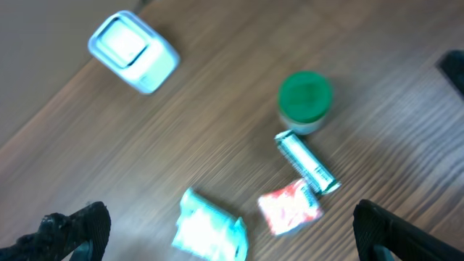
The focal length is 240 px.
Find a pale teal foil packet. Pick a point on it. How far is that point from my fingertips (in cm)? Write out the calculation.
Where the fingertips would meet: at (230, 214), depth ≈ 9.5 cm
Pale teal foil packet: at (210, 236), depth ≈ 32.2 cm
Ahead = object depth - fingertip depth = 32.2 - 9.5 = 22.7 cm
Right of the fingertips ≈ -3.0 cm
Down from the fingertips ≈ 11.2 cm
Distance = √(ahead² + right² + down²) = √(22.7² + (-3.0)² + 11.2²) = 25.5 cm
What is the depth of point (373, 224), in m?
0.080
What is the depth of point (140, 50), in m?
0.414
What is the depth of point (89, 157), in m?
0.463
